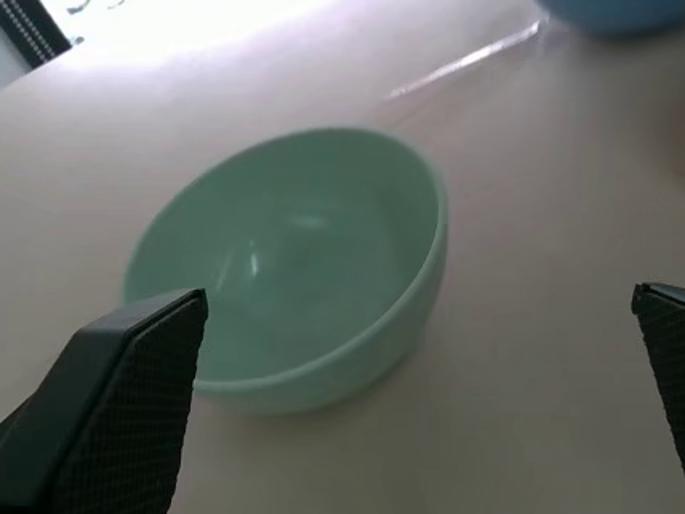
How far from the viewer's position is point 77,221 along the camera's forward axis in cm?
40.1

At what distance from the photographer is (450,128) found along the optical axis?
33.3cm

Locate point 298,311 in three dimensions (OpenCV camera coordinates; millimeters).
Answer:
(-18, 23, 267)

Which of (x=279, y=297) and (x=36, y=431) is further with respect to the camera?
(x=279, y=297)

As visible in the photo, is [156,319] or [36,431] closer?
[36,431]

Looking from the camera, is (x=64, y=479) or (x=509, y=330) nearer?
(x=64, y=479)

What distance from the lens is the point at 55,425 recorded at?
0.208ft

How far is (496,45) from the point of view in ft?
1.228

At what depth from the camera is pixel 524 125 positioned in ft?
1.029

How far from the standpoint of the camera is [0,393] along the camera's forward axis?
305mm

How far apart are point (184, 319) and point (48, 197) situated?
0.394m

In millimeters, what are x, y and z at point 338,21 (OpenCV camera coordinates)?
(-3, -179, 477)

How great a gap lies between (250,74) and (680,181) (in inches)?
12.53

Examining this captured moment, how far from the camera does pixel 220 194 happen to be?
28.0 cm

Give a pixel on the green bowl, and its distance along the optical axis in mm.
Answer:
[292,266], 284 mm

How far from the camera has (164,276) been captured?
0.265m

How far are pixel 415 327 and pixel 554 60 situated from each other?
0.684ft

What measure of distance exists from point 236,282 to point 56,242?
17.1 centimetres
